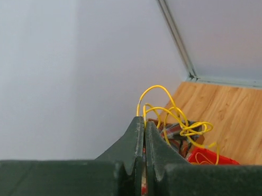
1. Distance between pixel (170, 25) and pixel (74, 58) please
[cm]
It comes to 48.1 cm.
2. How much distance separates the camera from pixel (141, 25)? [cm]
About 89.3 cm from the camera.
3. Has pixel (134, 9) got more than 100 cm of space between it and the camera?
No
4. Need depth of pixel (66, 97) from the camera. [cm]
That's 72.5 cm.
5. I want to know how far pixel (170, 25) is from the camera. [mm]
It's about 991 mm away.
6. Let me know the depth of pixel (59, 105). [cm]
It's 71.4 cm away.
